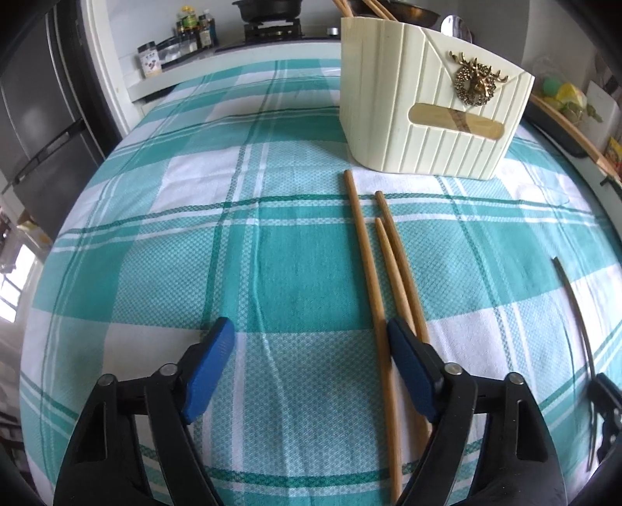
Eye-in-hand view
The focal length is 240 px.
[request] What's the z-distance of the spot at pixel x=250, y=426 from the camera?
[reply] 9.1 cm
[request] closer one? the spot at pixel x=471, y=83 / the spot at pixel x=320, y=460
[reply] the spot at pixel x=320, y=460
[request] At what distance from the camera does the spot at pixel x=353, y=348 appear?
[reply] 11.2 cm
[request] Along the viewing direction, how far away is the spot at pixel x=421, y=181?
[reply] 17.9 cm
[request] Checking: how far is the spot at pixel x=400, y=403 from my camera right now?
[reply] 9.4 cm
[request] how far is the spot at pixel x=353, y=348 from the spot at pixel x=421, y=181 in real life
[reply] 14.7 cm
